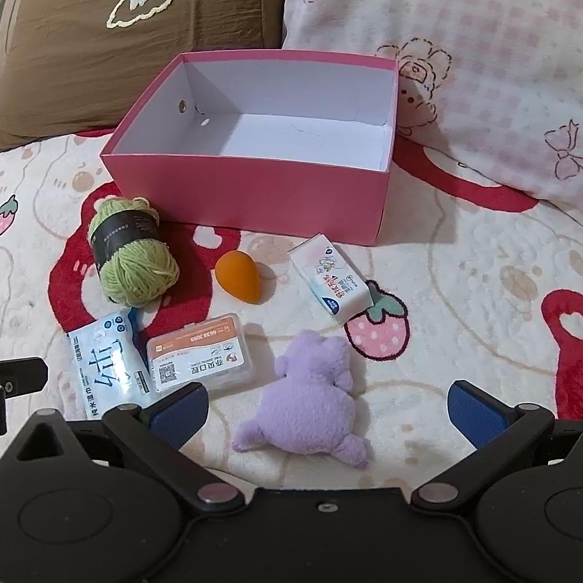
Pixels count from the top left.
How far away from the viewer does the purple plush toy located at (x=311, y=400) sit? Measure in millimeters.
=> about 273mm
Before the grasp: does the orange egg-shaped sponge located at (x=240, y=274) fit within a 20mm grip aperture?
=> no
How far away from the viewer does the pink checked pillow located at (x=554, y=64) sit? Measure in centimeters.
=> about 29.8cm
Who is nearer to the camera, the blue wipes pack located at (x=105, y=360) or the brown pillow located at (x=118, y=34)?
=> the blue wipes pack
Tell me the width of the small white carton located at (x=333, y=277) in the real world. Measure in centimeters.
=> about 4.3cm
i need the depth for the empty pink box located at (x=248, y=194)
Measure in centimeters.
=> about 33.2cm
